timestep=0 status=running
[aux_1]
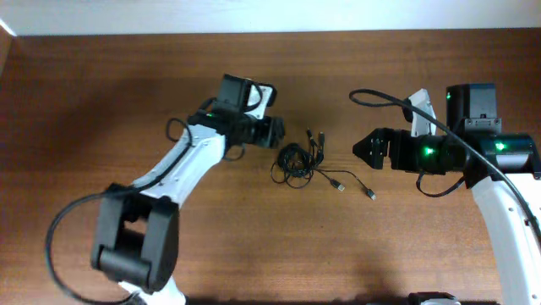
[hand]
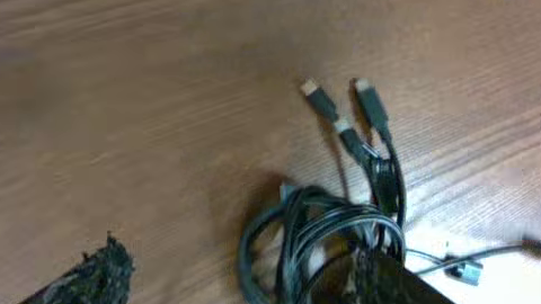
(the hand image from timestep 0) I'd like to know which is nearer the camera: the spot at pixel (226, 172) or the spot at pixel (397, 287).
Pretty sure it's the spot at pixel (397, 287).
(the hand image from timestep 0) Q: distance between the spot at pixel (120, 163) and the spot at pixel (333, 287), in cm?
Somewhere around 14 centimetres.
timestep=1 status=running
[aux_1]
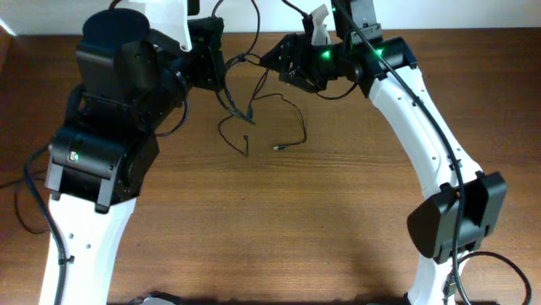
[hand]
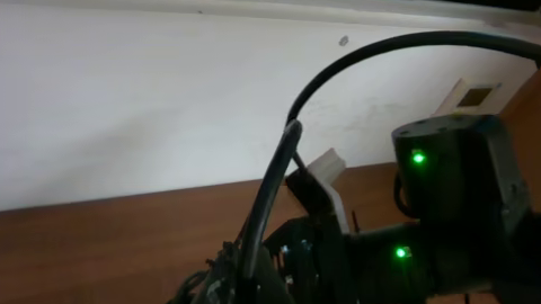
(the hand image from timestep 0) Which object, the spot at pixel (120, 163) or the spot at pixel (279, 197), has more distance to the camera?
Probably the spot at pixel (279, 197).
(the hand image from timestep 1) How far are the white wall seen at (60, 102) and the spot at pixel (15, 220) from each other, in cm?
I'd say 24 centimetres.
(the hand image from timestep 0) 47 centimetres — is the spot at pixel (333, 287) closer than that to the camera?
yes
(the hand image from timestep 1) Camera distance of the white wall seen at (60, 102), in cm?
Approximately 47 centimetres.
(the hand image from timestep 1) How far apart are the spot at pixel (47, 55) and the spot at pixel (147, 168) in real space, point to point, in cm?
Somewhere around 26 centimetres.
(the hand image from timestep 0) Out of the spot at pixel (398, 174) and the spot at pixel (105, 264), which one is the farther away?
That's the spot at pixel (398, 174).
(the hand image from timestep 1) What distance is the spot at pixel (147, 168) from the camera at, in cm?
63 centimetres or so.
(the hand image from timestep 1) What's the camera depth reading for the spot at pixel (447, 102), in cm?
Looks like 81 centimetres.
